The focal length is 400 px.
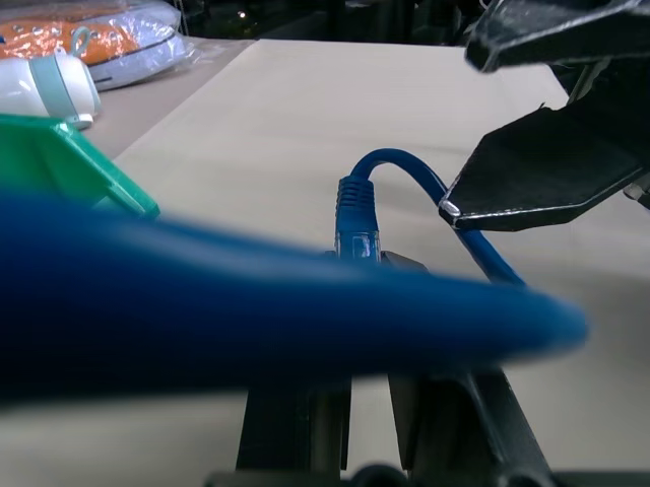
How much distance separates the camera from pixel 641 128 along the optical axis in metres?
0.095

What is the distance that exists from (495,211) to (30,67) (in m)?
0.385

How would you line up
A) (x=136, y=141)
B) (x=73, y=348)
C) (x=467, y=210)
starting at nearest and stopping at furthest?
(x=73, y=348)
(x=467, y=210)
(x=136, y=141)

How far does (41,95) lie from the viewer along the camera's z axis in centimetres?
32.0

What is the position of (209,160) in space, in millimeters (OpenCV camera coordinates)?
(-87, -64, 305)

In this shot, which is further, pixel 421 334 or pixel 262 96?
pixel 262 96

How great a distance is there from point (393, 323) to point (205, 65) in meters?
0.512

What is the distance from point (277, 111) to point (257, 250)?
0.342 m

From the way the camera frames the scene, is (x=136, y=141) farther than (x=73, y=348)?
Yes

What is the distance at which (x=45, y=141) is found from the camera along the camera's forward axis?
19.1cm

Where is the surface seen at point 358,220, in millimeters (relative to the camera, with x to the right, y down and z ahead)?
(8, -6, 96)

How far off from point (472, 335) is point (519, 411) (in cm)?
1.5

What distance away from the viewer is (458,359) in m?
0.071

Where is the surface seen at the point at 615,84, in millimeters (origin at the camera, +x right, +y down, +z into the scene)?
(73, -40, 99)

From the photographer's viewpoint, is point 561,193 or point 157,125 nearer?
point 561,193

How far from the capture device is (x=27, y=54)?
360mm

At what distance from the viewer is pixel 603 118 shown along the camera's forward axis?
10.0cm

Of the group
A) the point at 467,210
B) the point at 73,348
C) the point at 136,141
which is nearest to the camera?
the point at 73,348

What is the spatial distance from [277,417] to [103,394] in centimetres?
2.5

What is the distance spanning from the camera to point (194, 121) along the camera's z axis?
36.4 cm

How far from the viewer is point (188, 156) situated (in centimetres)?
31.2

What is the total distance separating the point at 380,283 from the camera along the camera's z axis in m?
0.069

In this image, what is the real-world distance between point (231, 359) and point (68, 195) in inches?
7.67
